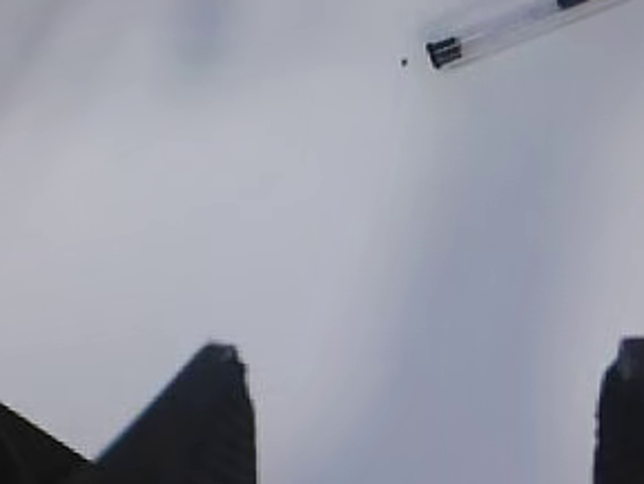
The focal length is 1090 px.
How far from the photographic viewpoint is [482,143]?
1.033ft

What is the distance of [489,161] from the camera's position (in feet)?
1.035

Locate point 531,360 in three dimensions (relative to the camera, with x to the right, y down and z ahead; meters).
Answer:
(0.062, 0.035, 0.324)

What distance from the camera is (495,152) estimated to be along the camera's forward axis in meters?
0.315

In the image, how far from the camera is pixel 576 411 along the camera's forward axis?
0.324 metres

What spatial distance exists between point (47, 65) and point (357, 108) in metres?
0.095

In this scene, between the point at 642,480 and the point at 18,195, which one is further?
the point at 18,195

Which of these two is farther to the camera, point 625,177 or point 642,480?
point 625,177

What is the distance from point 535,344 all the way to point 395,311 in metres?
0.043

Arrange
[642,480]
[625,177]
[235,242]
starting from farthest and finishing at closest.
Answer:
[235,242] → [625,177] → [642,480]

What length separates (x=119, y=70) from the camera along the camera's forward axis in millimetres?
333

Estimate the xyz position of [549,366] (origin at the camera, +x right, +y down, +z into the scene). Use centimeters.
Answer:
(6.7, 3.7, 32.3)

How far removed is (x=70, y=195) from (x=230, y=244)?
5.2 centimetres

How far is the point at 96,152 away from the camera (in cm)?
33.9

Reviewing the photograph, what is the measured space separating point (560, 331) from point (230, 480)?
227 millimetres

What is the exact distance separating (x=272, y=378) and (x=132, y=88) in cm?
9.7

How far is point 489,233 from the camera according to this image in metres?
0.319

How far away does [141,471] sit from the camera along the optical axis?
0.093 meters

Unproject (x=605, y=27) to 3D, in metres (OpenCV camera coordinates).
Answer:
(0.080, -0.061, 0.302)

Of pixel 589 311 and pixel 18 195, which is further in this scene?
pixel 18 195

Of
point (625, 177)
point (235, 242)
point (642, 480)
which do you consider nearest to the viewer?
point (642, 480)

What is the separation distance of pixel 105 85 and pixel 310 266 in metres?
0.082

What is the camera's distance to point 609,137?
30.7 centimetres
